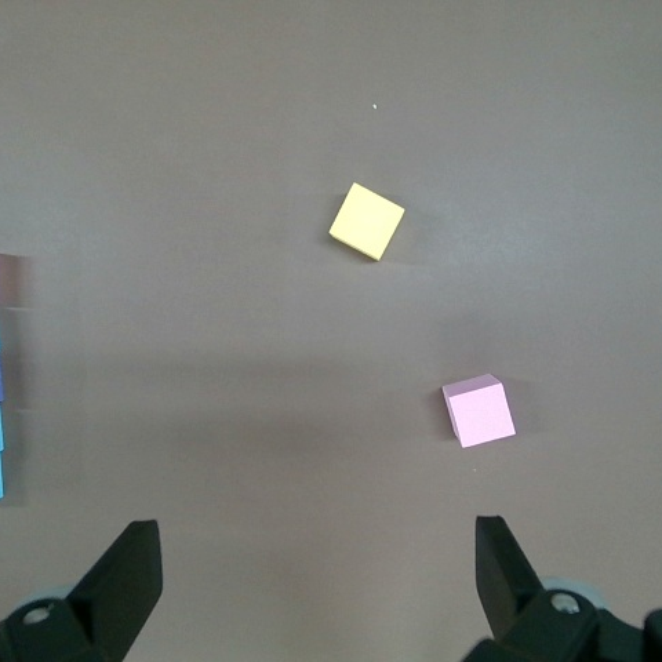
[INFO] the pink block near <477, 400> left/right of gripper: Right.
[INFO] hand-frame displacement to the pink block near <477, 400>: 15.0 cm right, 6.2 cm down and 41.3 cm forward.
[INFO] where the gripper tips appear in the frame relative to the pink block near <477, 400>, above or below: Below.
